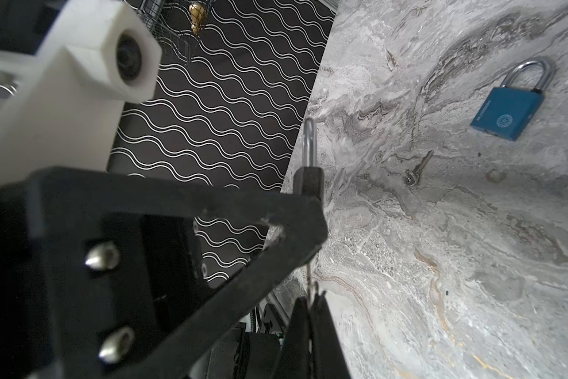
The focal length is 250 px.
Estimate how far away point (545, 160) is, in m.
0.175
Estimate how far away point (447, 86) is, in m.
0.270
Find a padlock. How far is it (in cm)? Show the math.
Pixel: (510, 106)
Edges: (500, 85), (536, 110)
Apparent size = √((536 − 500)² + (110 − 85)²) = 44 px
True size ≈ 3.3 cm
Distance from the camera = focal length × true size ÷ apparent size = 250 × 3.3 ÷ 44 = 18.8 cm
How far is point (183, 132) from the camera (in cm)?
57.0
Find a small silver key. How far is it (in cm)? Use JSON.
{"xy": [411, 179], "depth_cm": 27.3}
